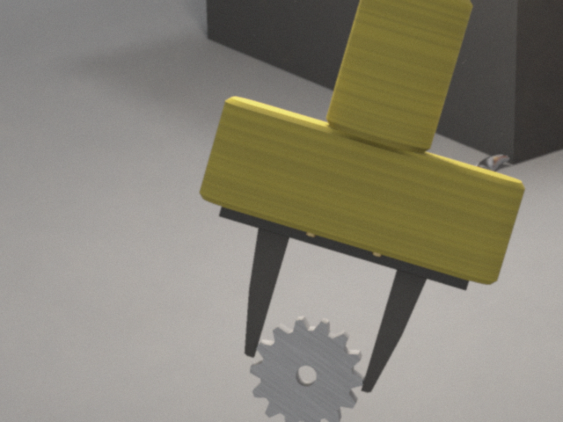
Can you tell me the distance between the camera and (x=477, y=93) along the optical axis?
1464 millimetres

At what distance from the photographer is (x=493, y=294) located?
124.8 cm

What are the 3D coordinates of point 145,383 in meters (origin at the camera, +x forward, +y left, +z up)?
(1.146, 0.080, -0.102)

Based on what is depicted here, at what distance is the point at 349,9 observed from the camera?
156.6 cm

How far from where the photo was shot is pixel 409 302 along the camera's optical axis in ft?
3.178

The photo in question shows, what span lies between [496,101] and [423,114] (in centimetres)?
51.2

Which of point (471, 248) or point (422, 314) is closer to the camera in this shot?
point (471, 248)

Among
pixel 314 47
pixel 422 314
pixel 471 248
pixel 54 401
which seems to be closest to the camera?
pixel 471 248

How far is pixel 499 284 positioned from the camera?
1.262 meters

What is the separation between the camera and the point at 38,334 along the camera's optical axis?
1.209 meters

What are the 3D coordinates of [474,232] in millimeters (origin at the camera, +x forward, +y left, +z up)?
(947, -94, -10)

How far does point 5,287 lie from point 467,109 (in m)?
0.401

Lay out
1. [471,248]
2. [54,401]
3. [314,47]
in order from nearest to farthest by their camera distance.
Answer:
[471,248] → [54,401] → [314,47]

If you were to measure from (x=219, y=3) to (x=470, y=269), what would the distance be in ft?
2.661

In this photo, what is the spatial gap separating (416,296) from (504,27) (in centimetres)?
49.5

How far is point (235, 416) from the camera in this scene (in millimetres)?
1108

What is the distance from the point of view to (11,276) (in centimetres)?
129.0

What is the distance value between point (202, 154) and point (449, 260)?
0.561 metres

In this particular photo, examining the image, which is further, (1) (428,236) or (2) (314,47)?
(2) (314,47)

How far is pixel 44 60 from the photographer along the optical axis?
5.595 feet

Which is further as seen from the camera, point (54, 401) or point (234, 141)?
point (54, 401)

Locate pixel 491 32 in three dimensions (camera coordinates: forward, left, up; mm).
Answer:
(1433, -154, 132)

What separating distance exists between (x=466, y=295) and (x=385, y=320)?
283 mm
